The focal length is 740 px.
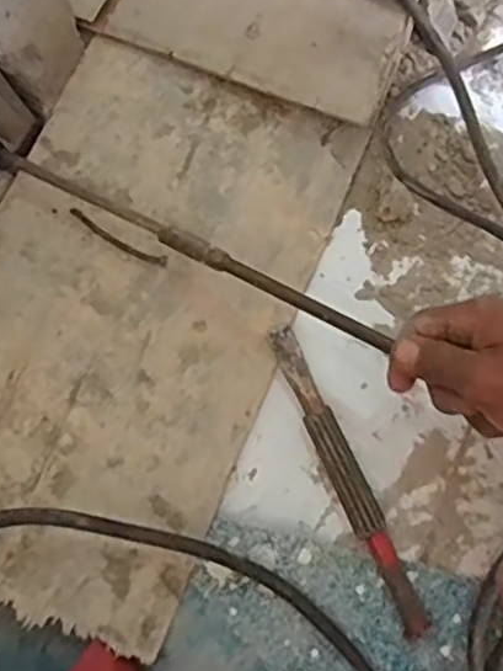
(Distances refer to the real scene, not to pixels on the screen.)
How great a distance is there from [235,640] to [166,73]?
0.40 m

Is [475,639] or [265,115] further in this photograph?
[265,115]

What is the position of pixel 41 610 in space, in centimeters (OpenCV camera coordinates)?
(-12.7, 16.3, 48.7)

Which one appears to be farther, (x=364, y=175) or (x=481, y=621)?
(x=364, y=175)

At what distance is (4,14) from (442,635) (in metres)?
0.48

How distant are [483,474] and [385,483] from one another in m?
0.07

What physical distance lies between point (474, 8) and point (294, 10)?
0.14 meters

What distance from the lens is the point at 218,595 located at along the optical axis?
0.50 m

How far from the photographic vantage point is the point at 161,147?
0.54 metres

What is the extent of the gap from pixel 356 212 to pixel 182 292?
0.462 ft

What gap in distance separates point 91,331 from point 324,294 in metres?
0.17

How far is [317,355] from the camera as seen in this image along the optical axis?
1.742 feet

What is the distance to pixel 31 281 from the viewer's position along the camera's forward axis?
53.0 cm

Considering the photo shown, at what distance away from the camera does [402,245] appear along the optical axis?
0.54 m

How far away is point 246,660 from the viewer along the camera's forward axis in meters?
0.49

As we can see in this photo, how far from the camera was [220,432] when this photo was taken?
51.7 cm

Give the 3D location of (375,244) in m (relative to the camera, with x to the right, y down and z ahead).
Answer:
(0.092, -0.068, 0.542)

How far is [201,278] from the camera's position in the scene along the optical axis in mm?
533

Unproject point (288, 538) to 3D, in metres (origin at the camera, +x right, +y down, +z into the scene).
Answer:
(0.024, 0.128, 0.505)

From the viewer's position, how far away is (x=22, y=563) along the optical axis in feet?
1.62

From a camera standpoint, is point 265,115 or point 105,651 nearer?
point 105,651
